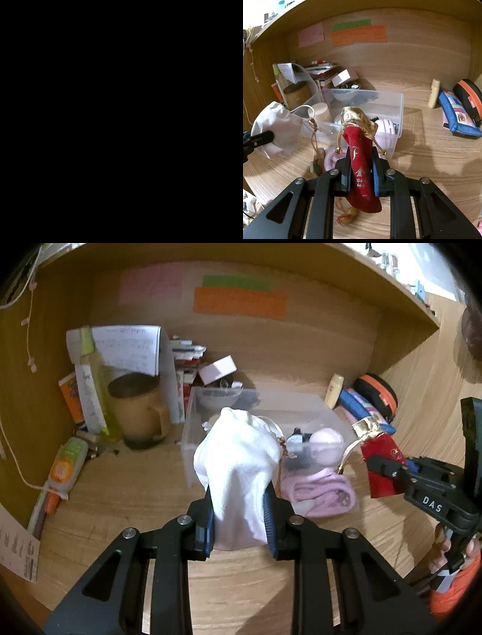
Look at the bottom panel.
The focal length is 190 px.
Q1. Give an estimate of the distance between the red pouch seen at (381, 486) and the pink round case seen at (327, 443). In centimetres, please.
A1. It comes to 9.9 centimetres.

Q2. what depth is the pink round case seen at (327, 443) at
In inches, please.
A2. It's about 9.1 inches away.

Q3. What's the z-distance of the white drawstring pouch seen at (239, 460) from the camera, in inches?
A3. It's about 3.9 inches away.

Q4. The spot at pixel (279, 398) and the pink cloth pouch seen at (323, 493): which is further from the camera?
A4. The spot at pixel (279, 398) is the more distant one.

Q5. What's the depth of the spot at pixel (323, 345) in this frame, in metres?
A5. Its depth is about 0.409 metres.

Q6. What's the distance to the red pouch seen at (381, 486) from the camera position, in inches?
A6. Estimated at 5.8 inches.

